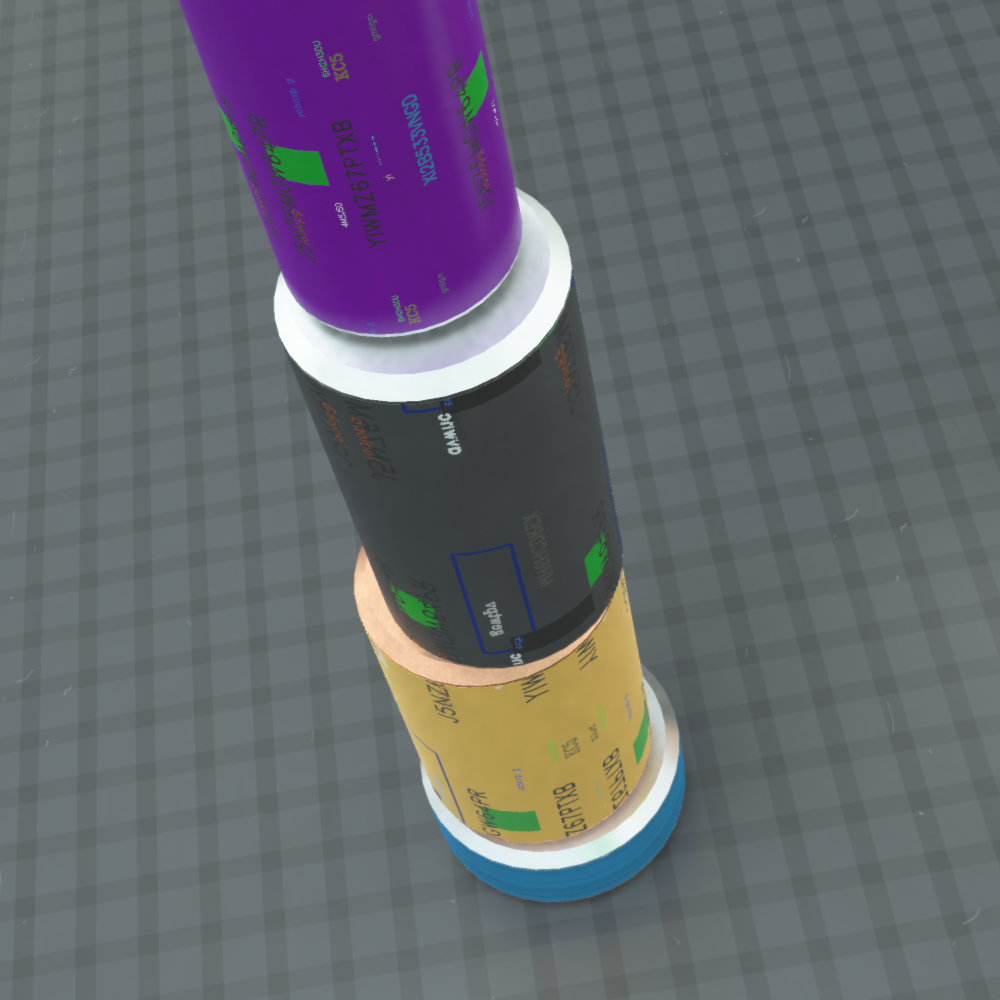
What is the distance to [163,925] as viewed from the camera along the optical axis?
600mm

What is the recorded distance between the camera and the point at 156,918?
60.2 centimetres

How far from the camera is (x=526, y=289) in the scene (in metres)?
0.38

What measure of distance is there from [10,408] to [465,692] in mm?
343

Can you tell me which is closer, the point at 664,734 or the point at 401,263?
the point at 401,263

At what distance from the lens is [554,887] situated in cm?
56.9

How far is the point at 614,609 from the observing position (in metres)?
0.48

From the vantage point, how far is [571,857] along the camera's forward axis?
556mm

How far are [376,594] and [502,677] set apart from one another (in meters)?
0.04

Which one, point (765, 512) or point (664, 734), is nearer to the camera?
point (664, 734)

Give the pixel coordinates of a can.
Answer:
(474, 461)

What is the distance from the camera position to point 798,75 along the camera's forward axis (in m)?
0.78

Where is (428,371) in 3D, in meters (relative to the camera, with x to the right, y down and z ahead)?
(-0.015, -0.027, 0.370)

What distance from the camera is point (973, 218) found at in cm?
72.1

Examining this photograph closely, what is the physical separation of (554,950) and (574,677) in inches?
5.25

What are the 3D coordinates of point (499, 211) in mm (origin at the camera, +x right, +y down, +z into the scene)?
(0, -59, 363)

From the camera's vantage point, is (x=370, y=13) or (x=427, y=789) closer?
(x=370, y=13)

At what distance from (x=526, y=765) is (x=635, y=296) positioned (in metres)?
0.27
